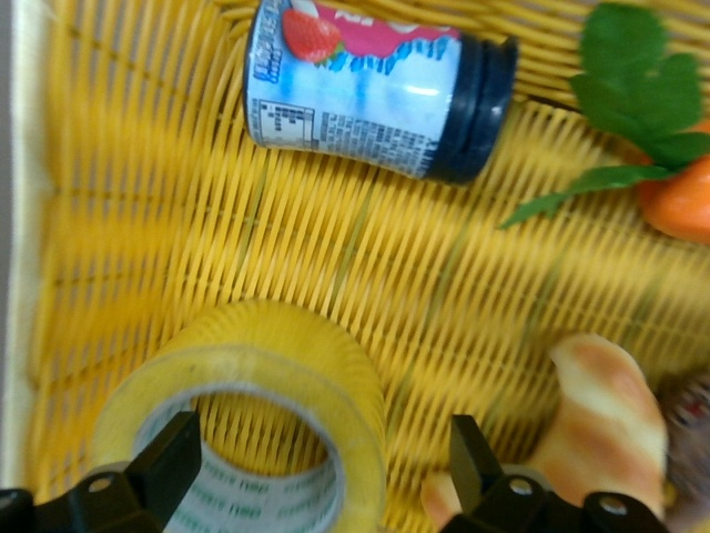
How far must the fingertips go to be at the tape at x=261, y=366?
3.6 cm
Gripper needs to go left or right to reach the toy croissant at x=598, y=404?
right
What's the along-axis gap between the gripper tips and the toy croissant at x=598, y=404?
0.8 cm
